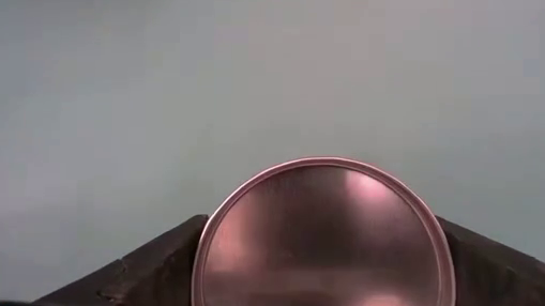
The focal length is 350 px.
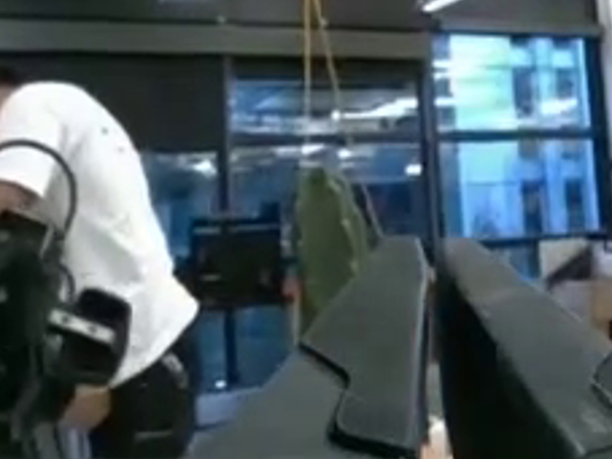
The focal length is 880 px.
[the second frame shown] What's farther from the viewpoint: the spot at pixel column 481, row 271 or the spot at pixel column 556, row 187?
spot at pixel column 556, row 187

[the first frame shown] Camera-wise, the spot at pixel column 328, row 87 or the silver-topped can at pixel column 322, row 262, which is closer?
silver-topped can at pixel column 322, row 262

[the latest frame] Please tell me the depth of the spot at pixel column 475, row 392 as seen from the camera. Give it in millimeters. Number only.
86

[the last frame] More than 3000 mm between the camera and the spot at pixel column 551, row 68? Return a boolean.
true

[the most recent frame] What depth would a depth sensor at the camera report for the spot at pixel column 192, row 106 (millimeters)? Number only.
4511

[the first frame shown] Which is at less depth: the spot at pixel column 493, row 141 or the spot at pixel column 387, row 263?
spot at pixel column 387, row 263

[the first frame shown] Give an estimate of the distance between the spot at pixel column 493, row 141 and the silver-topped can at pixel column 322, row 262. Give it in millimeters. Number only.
160

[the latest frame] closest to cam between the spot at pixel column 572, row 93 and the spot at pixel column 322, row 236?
spot at pixel column 322, row 236

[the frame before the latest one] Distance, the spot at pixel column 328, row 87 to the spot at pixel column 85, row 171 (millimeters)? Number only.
140

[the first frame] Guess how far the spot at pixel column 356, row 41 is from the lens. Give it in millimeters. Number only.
195

